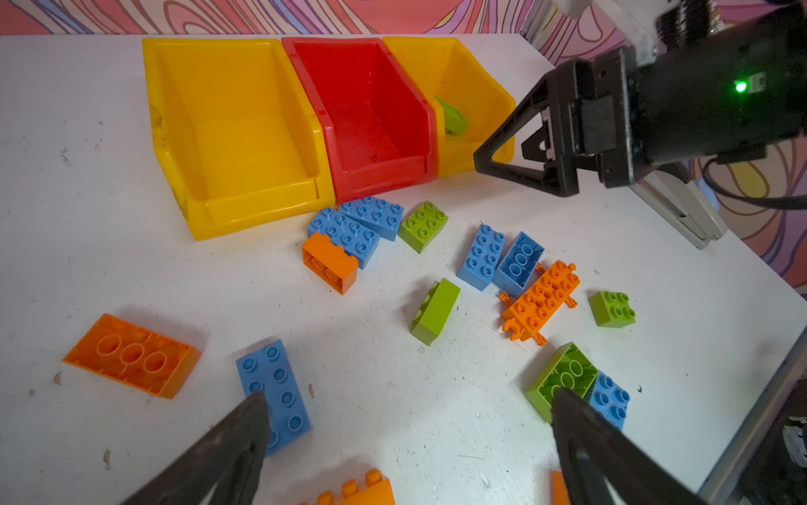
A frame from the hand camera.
Input: Which direction, as seen by the camera, would carry the orange brick near (326,258) toward the orange lego near (122,351) rather than away from it: right or left?
Output: Left.
Input: In a copy of this image mirrored top-to-bottom, is the blue brick near (265,369) to the right or left of the orange lego near (122,351)?
Output: Right.
Input: With pixel columns counted from the left edge, is the centre column minus the blue brick near (265,369)'s column negative or positive?
Output: Positive.
